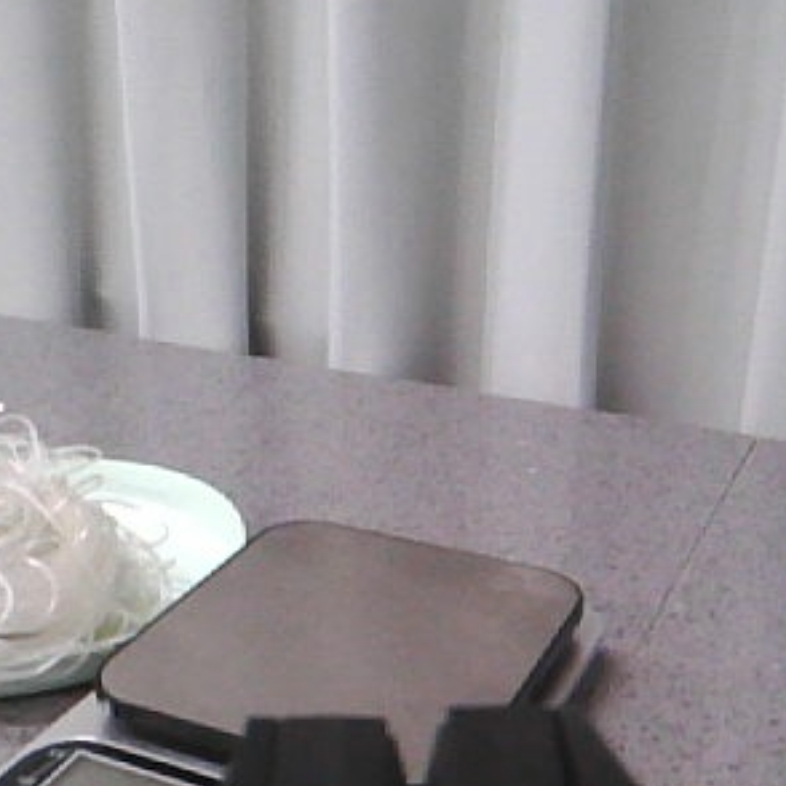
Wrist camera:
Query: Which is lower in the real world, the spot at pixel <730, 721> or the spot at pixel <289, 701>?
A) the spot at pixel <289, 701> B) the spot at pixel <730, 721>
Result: B)
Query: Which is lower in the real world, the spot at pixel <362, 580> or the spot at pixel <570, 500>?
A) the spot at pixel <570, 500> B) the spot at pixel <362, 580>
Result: A)
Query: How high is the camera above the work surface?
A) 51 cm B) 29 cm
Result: B)
